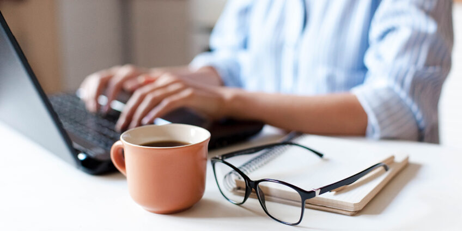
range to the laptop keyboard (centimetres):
87
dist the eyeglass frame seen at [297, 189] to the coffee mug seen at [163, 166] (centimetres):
13
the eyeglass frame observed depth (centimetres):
58
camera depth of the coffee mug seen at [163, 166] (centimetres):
58
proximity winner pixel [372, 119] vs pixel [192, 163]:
pixel [192, 163]
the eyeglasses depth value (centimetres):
62
